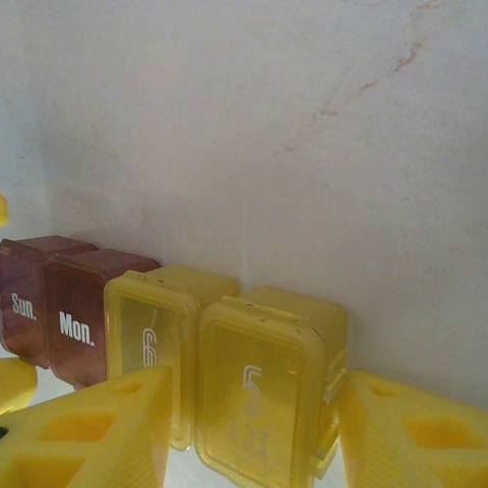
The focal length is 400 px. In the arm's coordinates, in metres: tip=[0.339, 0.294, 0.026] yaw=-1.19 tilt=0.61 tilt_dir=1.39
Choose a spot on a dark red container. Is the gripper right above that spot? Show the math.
Dark red container: at (19, 259)
Where the gripper would land: (256, 386)
Offset right in the image: about -0.076 m
Offset up in the image: about 0.024 m
Image right, in the arm's axes = (cos(yaw), sin(yaw)) = (cos(-1.19), sin(-1.19)) = (0.372, -0.928)
Image up, in the arm's axes = (-sin(yaw), cos(yaw)) = (0.928, 0.372)
Move = offset right * image right + offset up * image up = -0.076 * (0.372, -0.928) + 0.024 * (0.928, 0.372) = (-0.006, 0.079) m
Goal = tip + move = (0.339, 0.294) + (-0.006, 0.079) = (0.333, 0.373) m
Length of the move = sqrt((-0.006)^2 + 0.079^2) = 0.079 m
Lined up (within 0.02 m)? 0.079 >= 0.02, so no
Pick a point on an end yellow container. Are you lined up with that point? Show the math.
End yellow container: at (271, 345)
Where the gripper would land: (256, 386)
Offset right in the image: about 0.009 m
Offset up in the image: about 0.016 m
Image right, in the arm's axes = (cos(yaw), sin(yaw)) = (cos(-1.19), sin(-1.19)) = (0.372, -0.928)
Image up, in the arm's axes = (-sin(yaw), cos(yaw)) = (0.928, 0.372)
Move = offset right * image right + offset up * image up = 0.009 * (0.372, -0.928) + 0.016 * (0.928, 0.372) = (0.018, -0.002) m
Goal = tip + move = (0.339, 0.294) + (0.018, -0.002) = (0.357, 0.292) m
Length of the move = sqrt(0.018^2 + (-0.002)^2) = 0.018 m
Lined up (within 0.02 m)? 0.018 < 0.02, so yes
